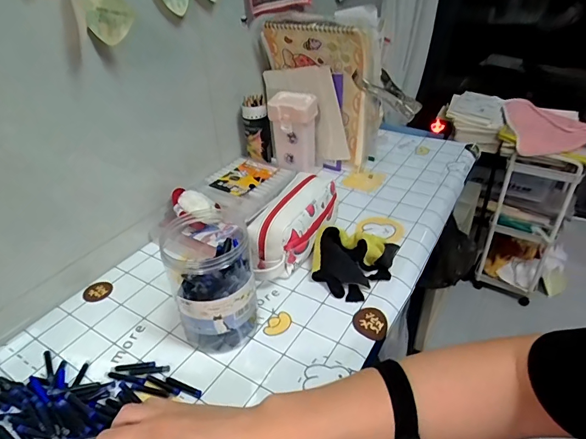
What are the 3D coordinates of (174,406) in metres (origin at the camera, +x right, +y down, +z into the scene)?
(-0.109, 0.172, 0.362)

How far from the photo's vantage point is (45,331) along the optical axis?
530 mm

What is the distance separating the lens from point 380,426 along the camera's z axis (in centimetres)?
33.3

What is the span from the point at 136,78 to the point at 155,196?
192 millimetres

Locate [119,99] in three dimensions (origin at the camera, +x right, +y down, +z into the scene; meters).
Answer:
(-0.253, -0.176, 0.582)

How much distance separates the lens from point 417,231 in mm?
680

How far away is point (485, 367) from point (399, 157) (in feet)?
2.10

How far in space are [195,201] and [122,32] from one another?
25.6 cm

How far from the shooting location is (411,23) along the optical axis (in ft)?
4.72

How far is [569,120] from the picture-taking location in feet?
4.58

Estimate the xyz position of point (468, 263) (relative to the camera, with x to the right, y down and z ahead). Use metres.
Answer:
(0.405, 0.102, 0.911)

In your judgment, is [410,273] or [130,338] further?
[410,273]

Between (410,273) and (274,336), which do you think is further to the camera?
(410,273)

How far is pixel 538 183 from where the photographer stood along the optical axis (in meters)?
1.39

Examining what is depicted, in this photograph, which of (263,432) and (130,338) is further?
(130,338)

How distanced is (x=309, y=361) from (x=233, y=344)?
0.324ft

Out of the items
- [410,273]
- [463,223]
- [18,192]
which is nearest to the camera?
[18,192]

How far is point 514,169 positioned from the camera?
4.466 ft

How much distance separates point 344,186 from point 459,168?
0.899 ft

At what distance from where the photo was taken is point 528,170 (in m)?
1.35

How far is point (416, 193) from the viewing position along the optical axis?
0.78m

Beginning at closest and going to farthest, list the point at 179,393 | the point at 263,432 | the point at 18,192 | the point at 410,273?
1. the point at 263,432
2. the point at 179,393
3. the point at 18,192
4. the point at 410,273

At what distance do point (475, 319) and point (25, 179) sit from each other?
1.61 metres
